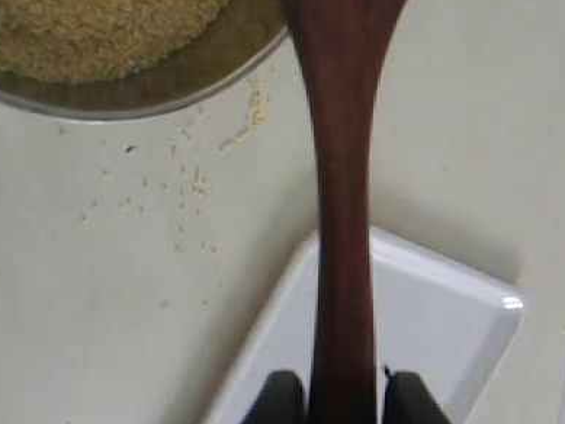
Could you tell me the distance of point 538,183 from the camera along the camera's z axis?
46.9cm

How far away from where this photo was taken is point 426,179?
1.285ft

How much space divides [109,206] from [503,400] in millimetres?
426

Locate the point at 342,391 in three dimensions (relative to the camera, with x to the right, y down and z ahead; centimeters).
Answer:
(0.9, 2.6, 10.2)

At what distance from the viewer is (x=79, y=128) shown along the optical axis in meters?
0.257

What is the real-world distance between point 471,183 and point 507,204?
51mm

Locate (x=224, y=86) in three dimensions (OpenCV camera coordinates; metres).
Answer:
(-0.016, -0.035, 0.205)

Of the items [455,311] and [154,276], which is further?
[455,311]

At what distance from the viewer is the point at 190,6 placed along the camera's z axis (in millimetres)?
212

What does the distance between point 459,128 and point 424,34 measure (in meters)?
0.068

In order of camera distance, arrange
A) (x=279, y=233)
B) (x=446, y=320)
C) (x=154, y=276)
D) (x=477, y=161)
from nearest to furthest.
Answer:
(x=154, y=276), (x=279, y=233), (x=477, y=161), (x=446, y=320)

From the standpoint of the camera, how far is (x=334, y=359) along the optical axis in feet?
0.341

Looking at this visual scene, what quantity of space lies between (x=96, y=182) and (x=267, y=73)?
81mm

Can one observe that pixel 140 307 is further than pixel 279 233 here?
No

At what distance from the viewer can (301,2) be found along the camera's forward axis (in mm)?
115

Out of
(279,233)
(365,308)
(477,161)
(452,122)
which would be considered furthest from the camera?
(477,161)

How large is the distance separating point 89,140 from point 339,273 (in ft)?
0.572

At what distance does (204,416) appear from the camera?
0.357m

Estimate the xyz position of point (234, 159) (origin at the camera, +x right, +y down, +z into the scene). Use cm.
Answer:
(-2.0, -2.2, 30.3)

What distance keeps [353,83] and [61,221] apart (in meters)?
0.180

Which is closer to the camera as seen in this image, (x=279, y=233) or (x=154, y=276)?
(x=154, y=276)

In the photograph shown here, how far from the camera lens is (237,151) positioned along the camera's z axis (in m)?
0.303

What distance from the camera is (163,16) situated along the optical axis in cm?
20.7
